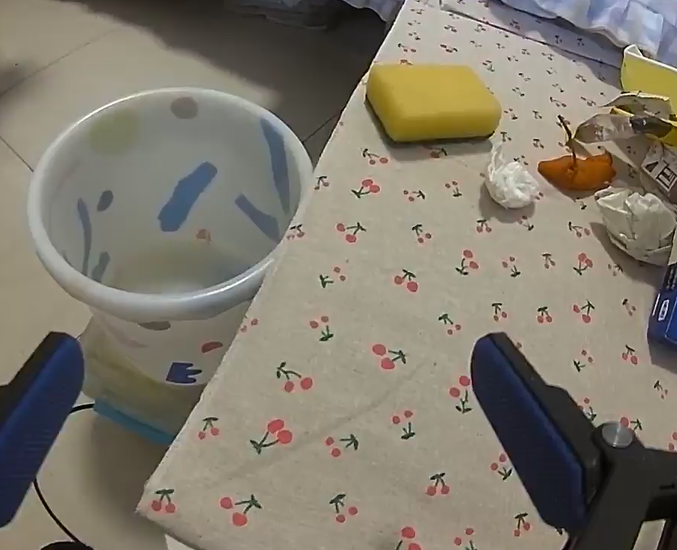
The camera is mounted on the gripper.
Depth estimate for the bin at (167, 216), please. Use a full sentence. The camera sees the bin at (167, 216) at a depth of 41.8 cm.
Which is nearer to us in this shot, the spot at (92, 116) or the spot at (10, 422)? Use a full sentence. In the comparison between the spot at (92, 116) and the spot at (10, 422), the closer to the camera is the spot at (10, 422).
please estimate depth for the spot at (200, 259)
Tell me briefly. The spot at (200, 259) is at a depth of 45.0 cm.
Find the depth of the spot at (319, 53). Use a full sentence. The distance between the lens and the spot at (319, 53) is 90.5 cm.
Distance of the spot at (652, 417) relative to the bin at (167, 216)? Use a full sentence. The real-world distance between the bin at (167, 216) and the spot at (652, 417) is approximately 42.6 cm.
